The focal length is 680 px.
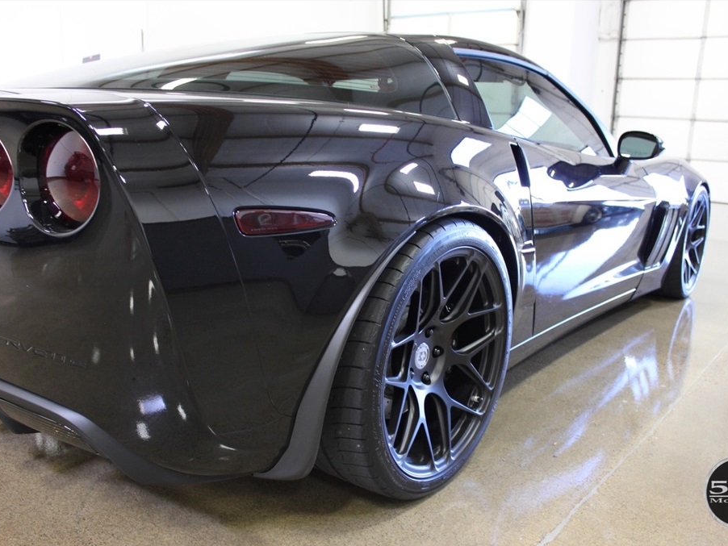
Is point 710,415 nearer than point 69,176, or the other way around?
point 69,176

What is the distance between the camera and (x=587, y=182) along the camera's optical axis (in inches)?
94.2

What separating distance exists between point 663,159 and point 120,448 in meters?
2.89

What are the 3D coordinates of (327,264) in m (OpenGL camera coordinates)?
(-0.07, 0.02, -1.34)

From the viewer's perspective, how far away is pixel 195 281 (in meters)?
1.21

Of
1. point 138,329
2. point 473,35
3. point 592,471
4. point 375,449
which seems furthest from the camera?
point 473,35

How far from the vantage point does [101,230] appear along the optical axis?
1190mm

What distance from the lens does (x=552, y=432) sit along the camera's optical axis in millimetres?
2121

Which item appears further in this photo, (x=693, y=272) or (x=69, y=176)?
(x=693, y=272)

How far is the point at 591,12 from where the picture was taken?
9.90m

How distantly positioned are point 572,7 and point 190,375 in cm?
964

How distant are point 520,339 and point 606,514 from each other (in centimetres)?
58

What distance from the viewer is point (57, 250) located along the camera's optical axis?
124 cm

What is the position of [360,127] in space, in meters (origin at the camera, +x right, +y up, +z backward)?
(-0.01, 0.32, -1.50)

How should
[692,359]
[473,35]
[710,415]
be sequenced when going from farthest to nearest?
[473,35] > [692,359] > [710,415]

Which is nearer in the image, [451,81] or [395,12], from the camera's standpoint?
[451,81]

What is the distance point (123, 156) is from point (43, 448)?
1173mm

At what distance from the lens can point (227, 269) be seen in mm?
1230

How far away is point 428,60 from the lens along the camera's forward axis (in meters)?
2.02

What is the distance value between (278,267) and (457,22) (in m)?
11.1

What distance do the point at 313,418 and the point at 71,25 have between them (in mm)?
6923

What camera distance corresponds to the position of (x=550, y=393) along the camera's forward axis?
2.41 metres

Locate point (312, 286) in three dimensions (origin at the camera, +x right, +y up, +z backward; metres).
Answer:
(-0.10, -0.03, -1.33)
